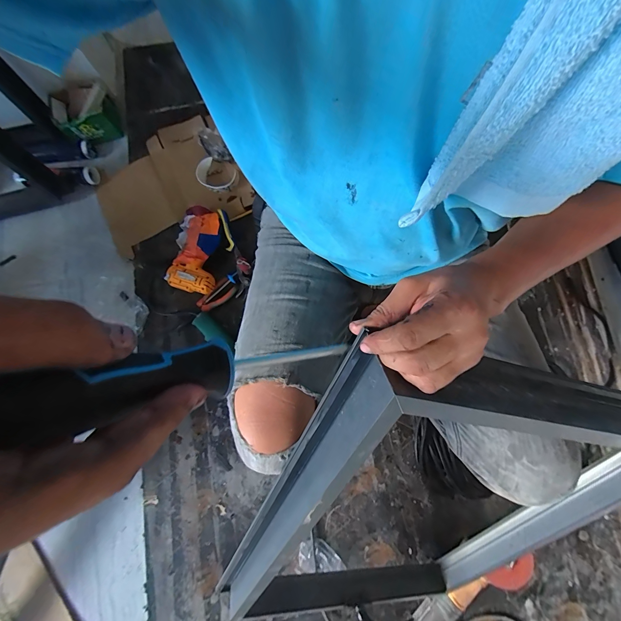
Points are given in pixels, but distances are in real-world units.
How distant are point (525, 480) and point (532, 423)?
0.123 m

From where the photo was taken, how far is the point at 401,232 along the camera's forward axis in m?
0.318

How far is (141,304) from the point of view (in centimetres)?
77.5

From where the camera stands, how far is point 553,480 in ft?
1.050

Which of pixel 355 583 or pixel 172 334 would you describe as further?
pixel 172 334

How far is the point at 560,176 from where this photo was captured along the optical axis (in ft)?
0.637

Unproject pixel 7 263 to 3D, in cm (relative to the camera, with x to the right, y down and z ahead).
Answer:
(-87.9, -13.5, 86.1)

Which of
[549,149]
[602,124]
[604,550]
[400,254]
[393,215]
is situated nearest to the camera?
[602,124]

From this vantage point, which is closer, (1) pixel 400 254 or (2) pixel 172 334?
(1) pixel 400 254

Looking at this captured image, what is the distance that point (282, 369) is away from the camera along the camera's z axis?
0.343 meters

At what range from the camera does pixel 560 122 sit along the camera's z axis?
0.561 ft

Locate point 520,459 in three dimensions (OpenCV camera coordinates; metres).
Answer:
(0.235, 0.167, 0.332)

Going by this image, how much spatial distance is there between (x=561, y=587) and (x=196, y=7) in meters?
1.130

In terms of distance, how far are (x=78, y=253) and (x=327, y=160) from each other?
3.008 ft

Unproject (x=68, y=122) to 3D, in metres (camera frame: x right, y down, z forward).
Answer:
(-0.668, -0.518, 0.820)

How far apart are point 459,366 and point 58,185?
3.700 ft

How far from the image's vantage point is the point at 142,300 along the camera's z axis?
2.547 ft

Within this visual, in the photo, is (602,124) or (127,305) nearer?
(602,124)

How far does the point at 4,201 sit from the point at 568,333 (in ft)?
5.197

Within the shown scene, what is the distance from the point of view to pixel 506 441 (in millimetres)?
343

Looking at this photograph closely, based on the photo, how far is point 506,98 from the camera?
6.16 inches

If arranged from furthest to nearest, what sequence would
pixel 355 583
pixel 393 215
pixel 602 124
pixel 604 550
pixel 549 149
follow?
pixel 604 550, pixel 355 583, pixel 393 215, pixel 549 149, pixel 602 124
